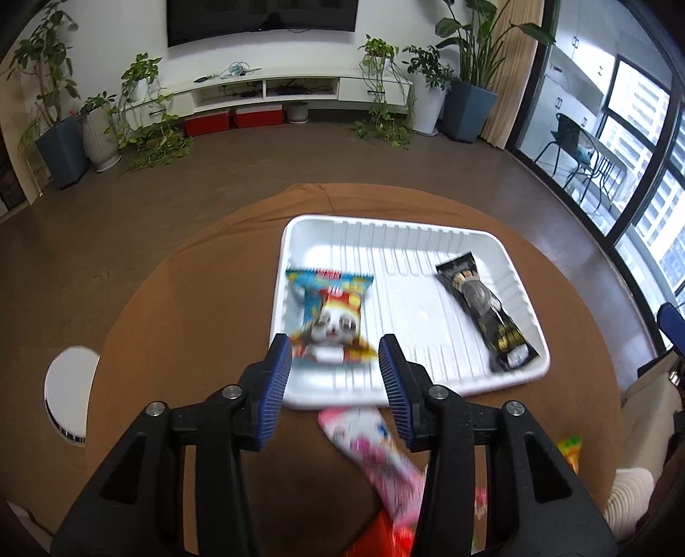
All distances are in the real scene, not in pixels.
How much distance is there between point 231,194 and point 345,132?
40.68 inches

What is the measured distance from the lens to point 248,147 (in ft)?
4.970

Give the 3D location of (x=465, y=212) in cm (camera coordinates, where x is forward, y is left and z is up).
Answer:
(39.7, -22.0, 10.7)

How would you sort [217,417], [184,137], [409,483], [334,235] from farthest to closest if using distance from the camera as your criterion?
[184,137]
[334,235]
[409,483]
[217,417]

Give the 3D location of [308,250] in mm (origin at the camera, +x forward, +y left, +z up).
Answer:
(299, 29, 29)

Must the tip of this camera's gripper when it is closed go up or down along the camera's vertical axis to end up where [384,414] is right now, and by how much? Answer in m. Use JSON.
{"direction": "down", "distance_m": 0.080}

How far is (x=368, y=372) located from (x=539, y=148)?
3.153 metres

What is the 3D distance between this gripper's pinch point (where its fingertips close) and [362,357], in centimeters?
9.2

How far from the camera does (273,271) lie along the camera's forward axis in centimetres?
28.7

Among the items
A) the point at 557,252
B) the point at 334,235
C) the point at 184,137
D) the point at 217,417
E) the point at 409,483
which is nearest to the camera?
the point at 217,417

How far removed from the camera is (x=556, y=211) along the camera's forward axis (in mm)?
1597

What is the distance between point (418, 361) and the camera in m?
0.231

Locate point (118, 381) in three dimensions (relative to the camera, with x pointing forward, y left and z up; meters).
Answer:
(0.184, 0.215, -0.104)

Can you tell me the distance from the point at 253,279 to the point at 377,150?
1.603m

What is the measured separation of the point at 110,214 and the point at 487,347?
1727 mm

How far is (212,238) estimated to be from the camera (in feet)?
1.018

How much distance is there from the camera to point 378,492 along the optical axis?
156mm

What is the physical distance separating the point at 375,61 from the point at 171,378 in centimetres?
202.4

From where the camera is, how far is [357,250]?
0.999 feet

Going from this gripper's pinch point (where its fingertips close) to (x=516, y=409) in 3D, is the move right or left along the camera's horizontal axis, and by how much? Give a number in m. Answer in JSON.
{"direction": "right", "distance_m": 0.053}

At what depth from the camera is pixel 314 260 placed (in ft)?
0.967

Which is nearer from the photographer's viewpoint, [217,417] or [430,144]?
[217,417]

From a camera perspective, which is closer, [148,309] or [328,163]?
[148,309]

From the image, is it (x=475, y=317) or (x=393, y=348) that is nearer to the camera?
(x=393, y=348)

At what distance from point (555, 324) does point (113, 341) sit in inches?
21.70

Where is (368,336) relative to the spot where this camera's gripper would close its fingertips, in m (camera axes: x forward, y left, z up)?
(0.111, -0.032, -0.021)

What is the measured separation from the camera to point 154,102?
1210mm
